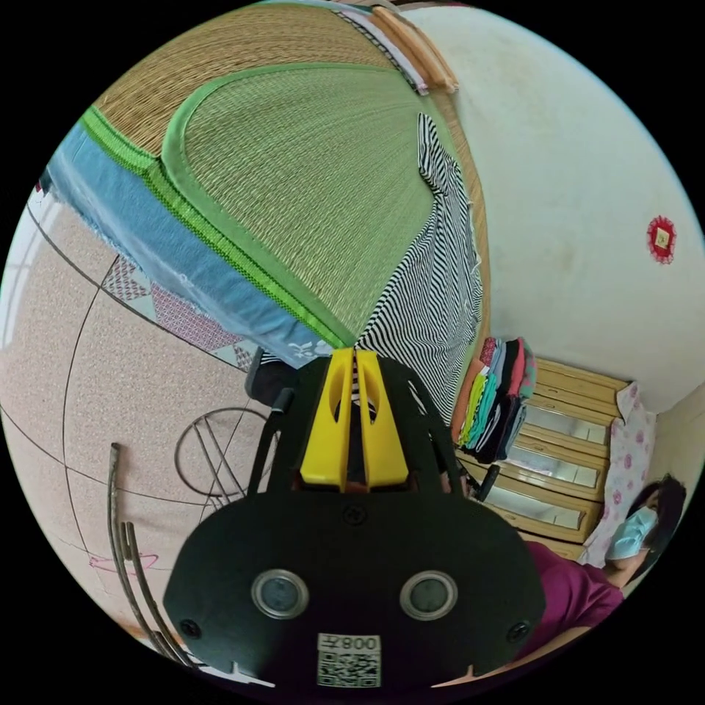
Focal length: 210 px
Compare point column 508, row 311 with point column 225, row 416: which one is closer to the camera? point column 225, row 416
If I'm looking through this camera, how far away is point column 322, row 236? No need to be exact. 204 mm
Point column 475, row 237 or point column 319, row 468, which one's closer? point column 319, row 468
